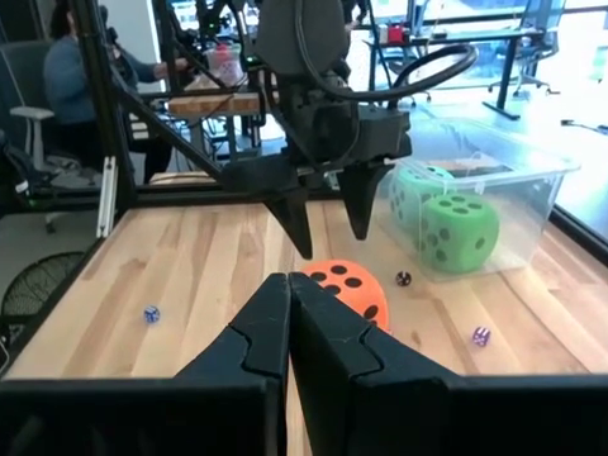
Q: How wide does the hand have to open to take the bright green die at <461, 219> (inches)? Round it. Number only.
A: 3
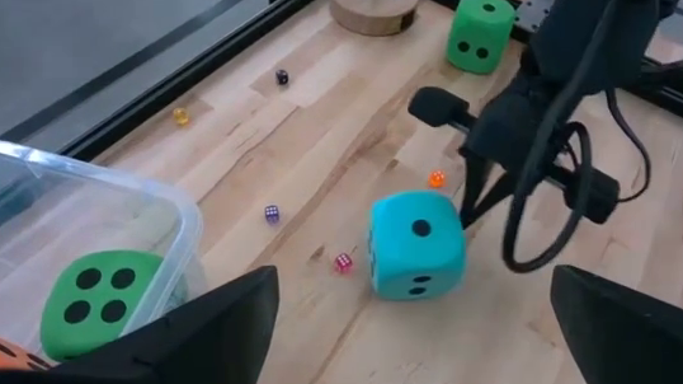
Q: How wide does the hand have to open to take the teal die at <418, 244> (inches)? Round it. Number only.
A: 3
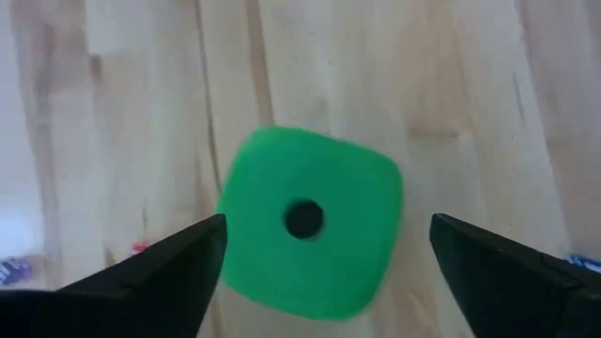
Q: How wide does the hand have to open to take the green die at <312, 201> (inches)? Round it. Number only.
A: 3
